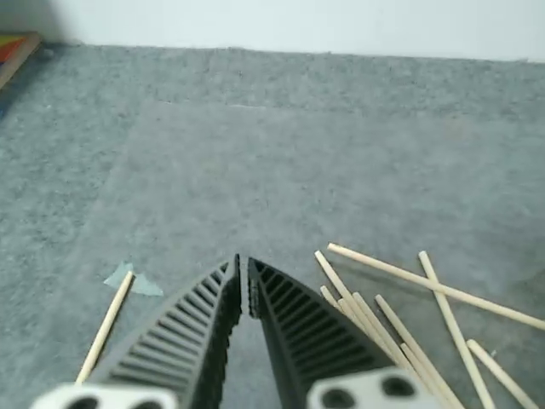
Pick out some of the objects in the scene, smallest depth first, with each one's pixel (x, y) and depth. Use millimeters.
- thin wooden stick: [428, 382], 225 mm
- thin wooden stick: [501, 375], 228 mm
- thin wooden stick: [90, 360], 238 mm
- thin wooden stick: [392, 346], 238 mm
- thin wooden stick: [374, 334], 244 mm
- thin wooden stick: [370, 331], 245 mm
- thin wooden stick: [391, 315], 251 mm
- thin wooden stick: [343, 304], 256 mm
- thin wooden stick: [326, 294], 262 mm
- light green tape piece: [140, 285], 270 mm
- colorful wooden board: [14, 48], 427 mm

